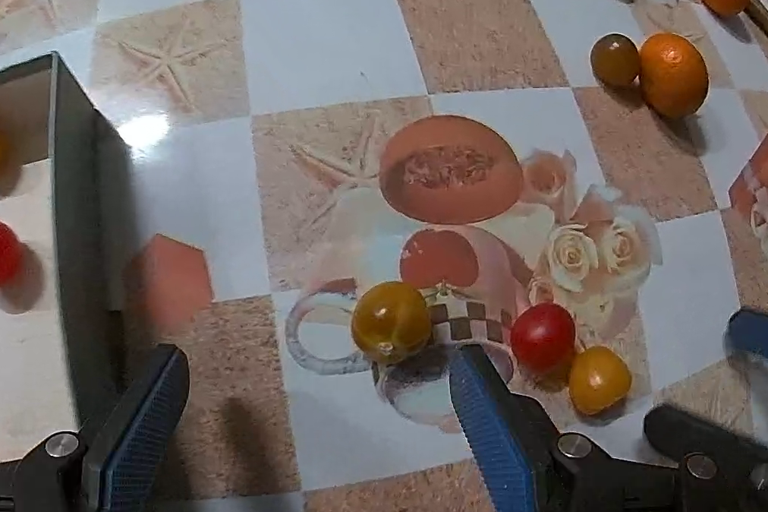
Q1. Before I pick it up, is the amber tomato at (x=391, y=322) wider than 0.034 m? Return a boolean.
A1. false

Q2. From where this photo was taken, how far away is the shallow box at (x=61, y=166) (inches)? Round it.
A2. 5 in

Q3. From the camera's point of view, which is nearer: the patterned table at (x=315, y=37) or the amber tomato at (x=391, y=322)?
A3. the amber tomato

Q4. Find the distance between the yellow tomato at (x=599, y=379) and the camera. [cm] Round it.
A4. 12 cm

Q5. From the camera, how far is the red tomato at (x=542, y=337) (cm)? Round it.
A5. 13 cm

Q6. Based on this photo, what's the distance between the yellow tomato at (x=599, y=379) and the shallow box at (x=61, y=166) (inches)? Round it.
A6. 7 in

